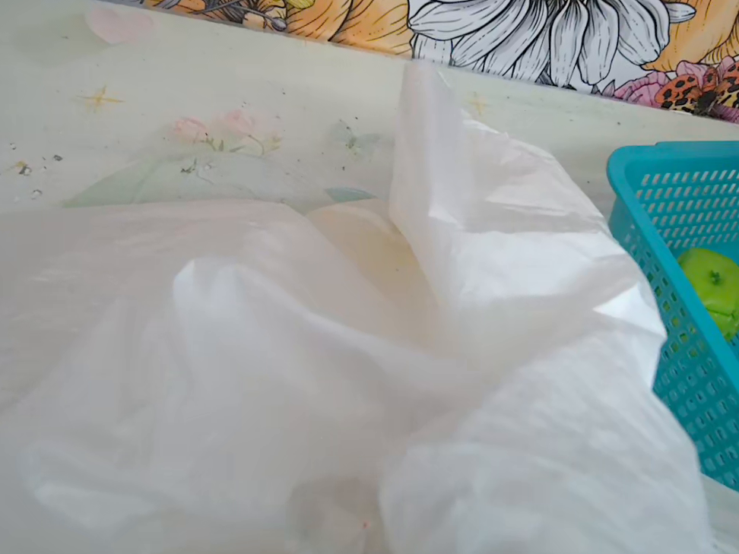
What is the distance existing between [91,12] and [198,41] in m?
0.091

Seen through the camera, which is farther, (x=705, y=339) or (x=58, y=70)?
(x=58, y=70)

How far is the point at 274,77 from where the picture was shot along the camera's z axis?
0.484 meters

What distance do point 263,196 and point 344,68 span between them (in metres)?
0.179

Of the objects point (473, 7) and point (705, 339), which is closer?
point (705, 339)

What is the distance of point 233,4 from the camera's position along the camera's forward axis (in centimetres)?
53.0

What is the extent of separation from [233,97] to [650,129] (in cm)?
45.6

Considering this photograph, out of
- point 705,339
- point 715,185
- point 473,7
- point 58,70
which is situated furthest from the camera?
point 473,7

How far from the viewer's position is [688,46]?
20.87 inches

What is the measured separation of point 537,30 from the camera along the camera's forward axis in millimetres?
527

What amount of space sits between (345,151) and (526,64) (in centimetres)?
26.8

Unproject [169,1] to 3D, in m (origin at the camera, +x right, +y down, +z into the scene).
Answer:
(-0.197, -0.261, 0.533)

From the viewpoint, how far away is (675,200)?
1.264 ft

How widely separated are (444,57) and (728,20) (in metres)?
0.332

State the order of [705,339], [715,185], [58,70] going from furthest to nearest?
[58,70], [715,185], [705,339]

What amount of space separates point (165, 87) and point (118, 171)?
94mm

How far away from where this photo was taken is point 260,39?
51.0 cm

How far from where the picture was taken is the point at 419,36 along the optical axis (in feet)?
1.777

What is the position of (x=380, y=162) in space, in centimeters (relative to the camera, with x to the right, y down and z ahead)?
(1.2, -9.5, 44.8)

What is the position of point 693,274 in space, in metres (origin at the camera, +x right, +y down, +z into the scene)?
(0.234, -0.001, 0.337)

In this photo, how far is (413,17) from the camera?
525mm

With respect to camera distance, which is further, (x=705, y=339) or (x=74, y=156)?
(x=74, y=156)

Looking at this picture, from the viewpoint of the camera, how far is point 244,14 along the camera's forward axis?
0.537 meters
